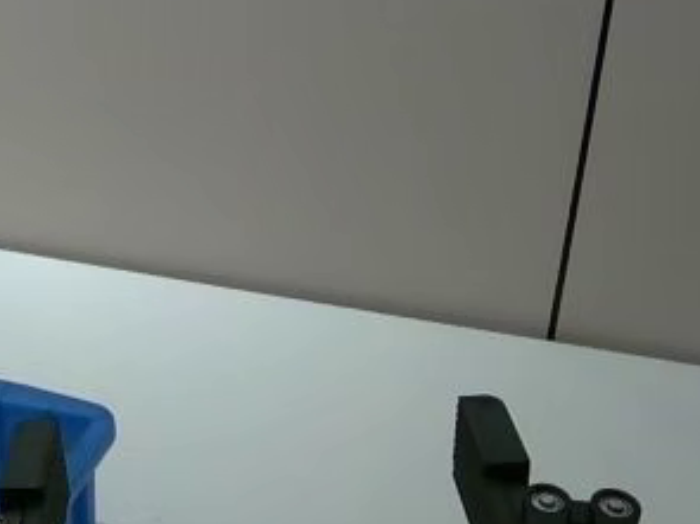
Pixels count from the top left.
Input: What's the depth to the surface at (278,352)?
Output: 21.6 inches.
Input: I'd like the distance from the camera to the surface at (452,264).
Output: 22.9 inches.
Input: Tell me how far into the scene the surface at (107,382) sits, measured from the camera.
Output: 20.1 inches.
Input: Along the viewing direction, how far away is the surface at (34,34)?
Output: 22.1 inches.
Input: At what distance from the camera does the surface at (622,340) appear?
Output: 22.9 inches.
